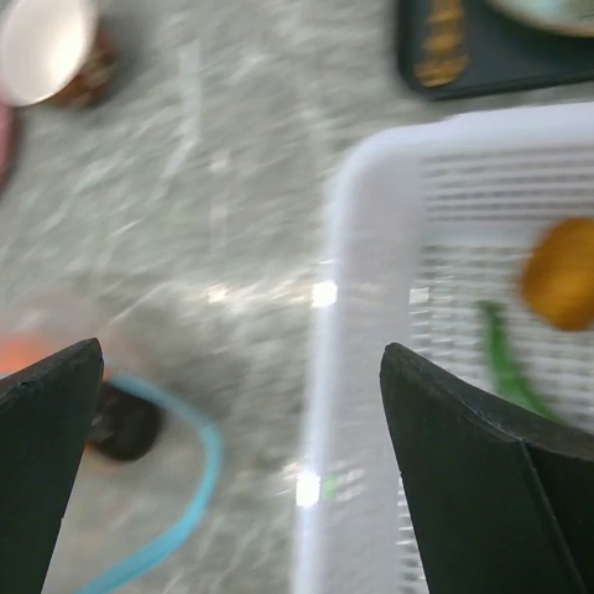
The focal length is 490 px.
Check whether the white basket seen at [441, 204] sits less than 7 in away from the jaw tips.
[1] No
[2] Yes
1
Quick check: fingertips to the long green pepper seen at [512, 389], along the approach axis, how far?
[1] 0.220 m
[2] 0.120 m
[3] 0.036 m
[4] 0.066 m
4
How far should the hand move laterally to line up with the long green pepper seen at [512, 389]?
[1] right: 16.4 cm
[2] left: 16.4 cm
1
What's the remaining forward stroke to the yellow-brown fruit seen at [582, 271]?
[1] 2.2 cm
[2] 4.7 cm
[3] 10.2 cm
3
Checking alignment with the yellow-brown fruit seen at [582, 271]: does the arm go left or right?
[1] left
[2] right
2
